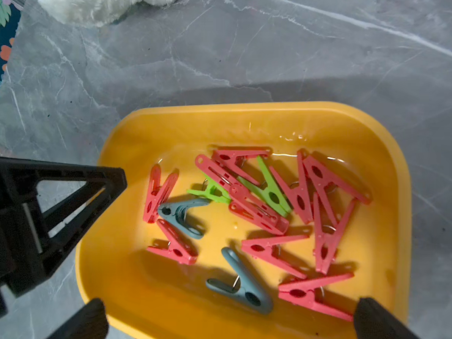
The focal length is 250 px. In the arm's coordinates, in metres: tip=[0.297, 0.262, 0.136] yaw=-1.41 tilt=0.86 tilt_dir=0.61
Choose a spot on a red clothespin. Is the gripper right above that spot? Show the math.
Red clothespin: at (295, 292)
Where the gripper would land: (292, 280)
Offset right in the image ~ 0.001 m
Offset up in the image ~ -0.007 m
Image right, in the arm's axes = (cos(yaw), sin(yaw)) = (cos(-1.41), sin(-1.41)) = (0.160, -0.987)
Image up, in the arm's axes = (-sin(yaw), cos(yaw)) = (0.987, 0.160)
Move = offset right * image right + offset up * image up = 0.001 * (0.160, -0.987) + (-0.007) * (0.987, 0.160) = (-0.007, -0.002) m
New position = tip + move = (0.297, 0.262) + (-0.007, -0.002) = (0.290, 0.260) m
Distance to move = sqrt((-0.007)**2 + (-0.002)**2) = 0.007 m
Lined up (within 0.02 m)? 0.007 < 0.02, so yes
